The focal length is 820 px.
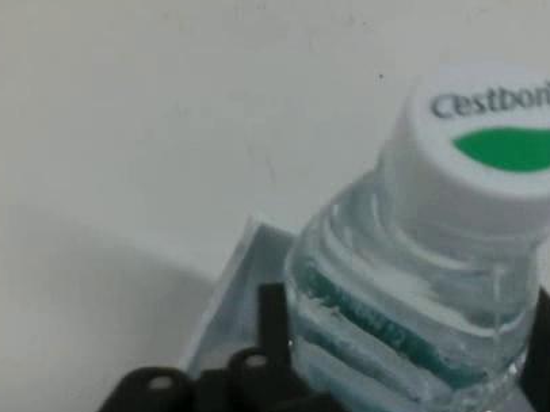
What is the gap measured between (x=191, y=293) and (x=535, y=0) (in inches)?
10.02

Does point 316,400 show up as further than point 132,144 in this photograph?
No

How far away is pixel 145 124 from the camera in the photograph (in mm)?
367

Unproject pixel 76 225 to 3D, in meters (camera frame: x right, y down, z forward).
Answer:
(-0.081, 0.008, 0.333)

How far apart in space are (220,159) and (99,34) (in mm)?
92

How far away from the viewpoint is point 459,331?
0.157 metres

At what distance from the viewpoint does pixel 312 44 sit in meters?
0.407

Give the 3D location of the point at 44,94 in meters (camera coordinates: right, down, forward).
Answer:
(-0.104, -0.050, 0.370)

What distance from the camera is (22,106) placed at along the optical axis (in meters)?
0.365

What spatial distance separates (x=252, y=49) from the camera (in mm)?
400

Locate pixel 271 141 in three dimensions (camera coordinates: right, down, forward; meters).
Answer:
(-0.002, -0.029, 0.370)

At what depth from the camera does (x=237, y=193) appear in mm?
352

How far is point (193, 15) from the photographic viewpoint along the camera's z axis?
40.8cm

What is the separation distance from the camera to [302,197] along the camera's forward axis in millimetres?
355

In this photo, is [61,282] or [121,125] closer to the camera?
[61,282]

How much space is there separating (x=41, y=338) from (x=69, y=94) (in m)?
0.120

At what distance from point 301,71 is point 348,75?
0.023 metres

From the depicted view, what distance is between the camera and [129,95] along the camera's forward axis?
14.76 inches

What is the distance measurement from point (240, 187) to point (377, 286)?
0.200 meters

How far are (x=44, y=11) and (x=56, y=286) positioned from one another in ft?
0.496

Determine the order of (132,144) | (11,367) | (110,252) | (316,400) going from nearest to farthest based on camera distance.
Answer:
(316,400) → (11,367) → (110,252) → (132,144)

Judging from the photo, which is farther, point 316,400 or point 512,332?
point 512,332

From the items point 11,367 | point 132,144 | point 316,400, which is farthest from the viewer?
point 132,144
